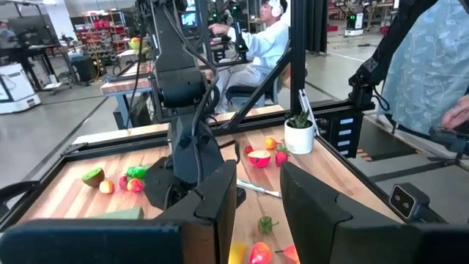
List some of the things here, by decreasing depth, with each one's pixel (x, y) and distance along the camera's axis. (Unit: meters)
orange toy fruit: [270, 144], 0.646 m
white plant pot: [300, 141], 0.600 m
strawberry: [282, 152], 0.580 m
red toy fruit: [258, 158], 0.569 m
kiwi half: [93, 178], 0.563 m
red toy fruit: [122, 182], 0.552 m
orange toy fruit: [106, 187], 0.543 m
green toy vegetable: [265, 225], 0.420 m

